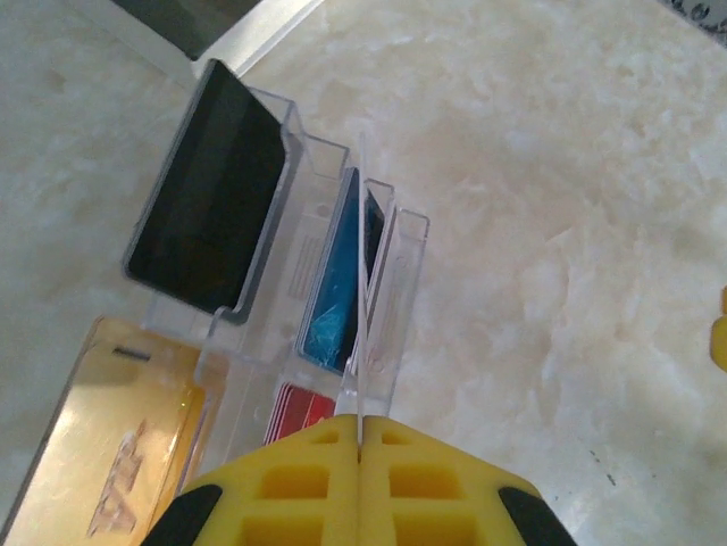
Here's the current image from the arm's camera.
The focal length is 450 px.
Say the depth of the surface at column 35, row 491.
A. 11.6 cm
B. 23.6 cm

A

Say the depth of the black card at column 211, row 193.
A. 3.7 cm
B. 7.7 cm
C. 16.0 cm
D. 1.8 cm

C

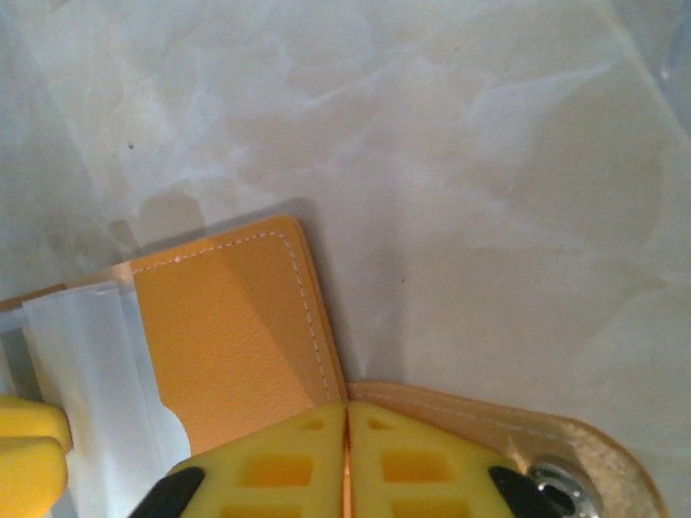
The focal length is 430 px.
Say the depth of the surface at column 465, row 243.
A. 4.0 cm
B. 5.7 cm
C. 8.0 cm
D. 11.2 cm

C

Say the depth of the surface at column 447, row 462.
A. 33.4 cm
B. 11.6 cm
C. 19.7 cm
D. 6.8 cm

D

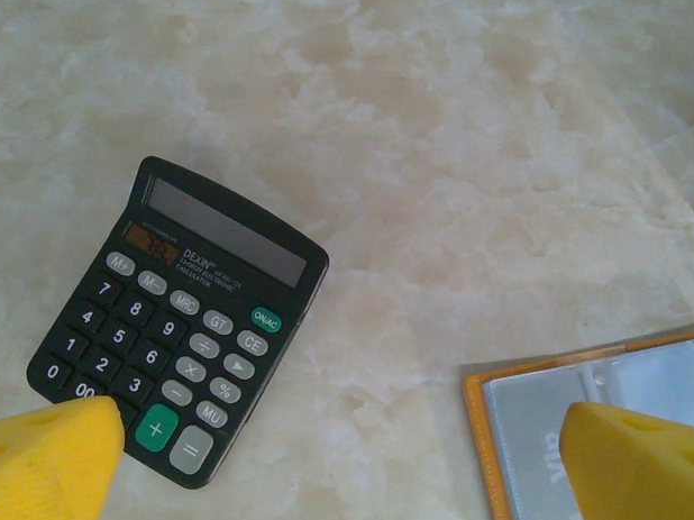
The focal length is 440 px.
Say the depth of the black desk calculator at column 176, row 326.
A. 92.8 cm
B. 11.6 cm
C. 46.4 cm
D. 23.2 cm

D

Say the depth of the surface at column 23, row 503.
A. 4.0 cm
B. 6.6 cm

B

